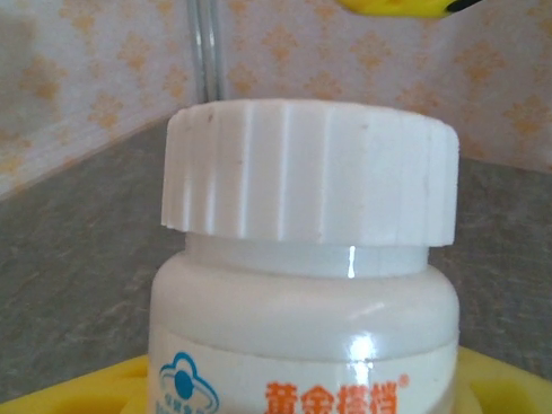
Measured from the camera, the point at (x=454, y=115) is 59.2 cm away.
The distance from the camera to the ribbed cap at pixel (x=312, y=179) is 5.2 cm.
Relative to the camera, the white bottle at pixel (x=306, y=320) sits at a depth of 5.2 cm.
